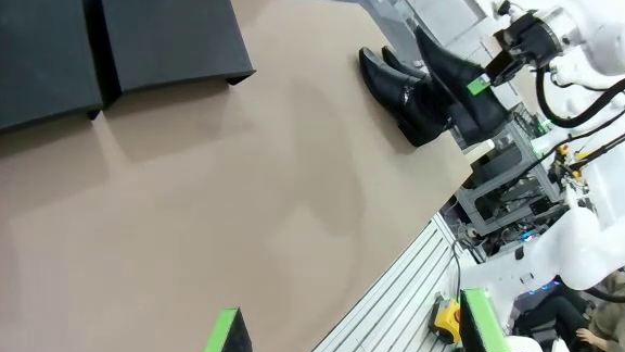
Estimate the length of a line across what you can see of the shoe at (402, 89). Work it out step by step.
True size ≈ 10.0 cm
Opposite edges: (383, 105), (417, 78)
Apparent size = √((417 − 383)² + (105 − 78)²) = 43 px
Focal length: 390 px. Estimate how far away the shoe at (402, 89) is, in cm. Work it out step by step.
Depth = focal length × true size / apparent size = 390 × 10.0 / 43 = 90.7 cm
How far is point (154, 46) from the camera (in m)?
0.416
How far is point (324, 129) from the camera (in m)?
0.697
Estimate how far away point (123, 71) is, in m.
0.379
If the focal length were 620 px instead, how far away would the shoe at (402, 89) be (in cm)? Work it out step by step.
Depth = focal length × true size / apparent size = 620 × 10.0 / 43 = 144.2 cm
